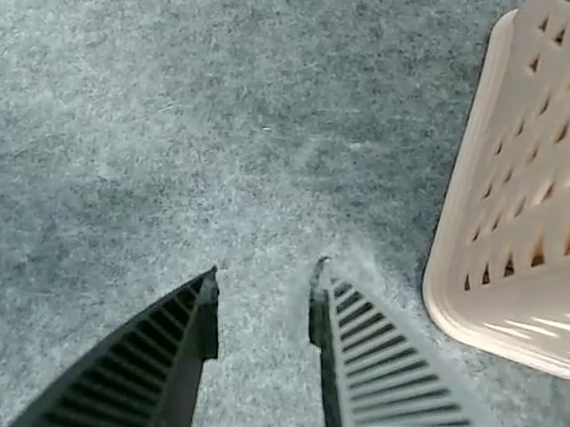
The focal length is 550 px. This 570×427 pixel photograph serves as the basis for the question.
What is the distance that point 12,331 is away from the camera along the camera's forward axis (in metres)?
0.195

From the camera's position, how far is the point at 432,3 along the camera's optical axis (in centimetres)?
23.9

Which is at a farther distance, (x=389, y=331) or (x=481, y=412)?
(x=389, y=331)

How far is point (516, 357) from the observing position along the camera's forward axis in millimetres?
200

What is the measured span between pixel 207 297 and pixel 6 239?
0.381ft

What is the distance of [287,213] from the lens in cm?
21.2

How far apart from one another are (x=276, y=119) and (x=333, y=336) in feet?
0.431

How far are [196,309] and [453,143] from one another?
14.2cm

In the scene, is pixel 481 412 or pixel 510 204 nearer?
pixel 481 412

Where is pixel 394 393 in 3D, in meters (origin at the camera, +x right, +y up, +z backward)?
(0.017, -0.028, -0.090)

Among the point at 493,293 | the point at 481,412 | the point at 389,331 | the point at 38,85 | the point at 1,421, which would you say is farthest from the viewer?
the point at 38,85

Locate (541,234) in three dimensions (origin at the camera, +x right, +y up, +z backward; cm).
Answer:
(5.9, -0.5, -13.4)

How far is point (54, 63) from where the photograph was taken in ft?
0.732

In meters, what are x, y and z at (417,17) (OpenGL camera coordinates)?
(0.055, 0.082, -0.237)

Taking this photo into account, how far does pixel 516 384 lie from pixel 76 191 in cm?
17.4

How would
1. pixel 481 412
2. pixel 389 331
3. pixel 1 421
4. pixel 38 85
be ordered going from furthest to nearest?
pixel 38 85 > pixel 1 421 > pixel 389 331 > pixel 481 412

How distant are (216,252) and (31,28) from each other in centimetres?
12.4

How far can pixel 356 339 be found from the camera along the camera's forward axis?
0.105m

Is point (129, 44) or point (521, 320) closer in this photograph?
point (521, 320)

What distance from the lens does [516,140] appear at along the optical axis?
17.3 centimetres

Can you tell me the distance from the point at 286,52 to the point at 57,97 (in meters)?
0.095

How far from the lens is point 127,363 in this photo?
9.9 cm

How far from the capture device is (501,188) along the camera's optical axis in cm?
17.2
